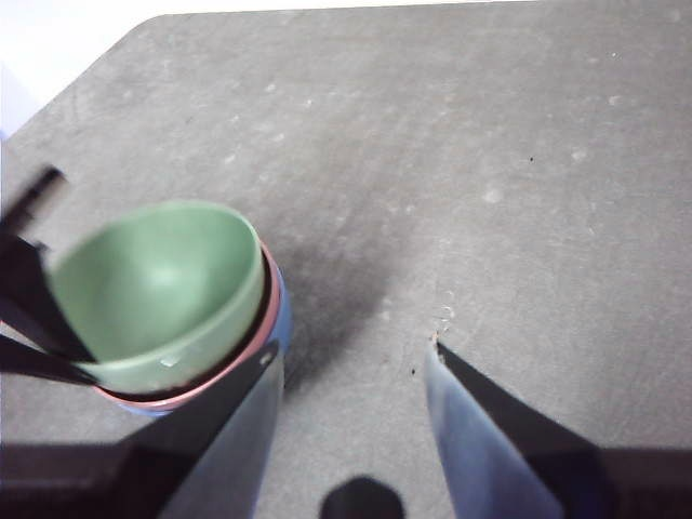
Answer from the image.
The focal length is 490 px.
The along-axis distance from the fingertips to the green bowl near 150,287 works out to 9 inches.
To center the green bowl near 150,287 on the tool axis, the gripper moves 6 inches left and 3 inches down.
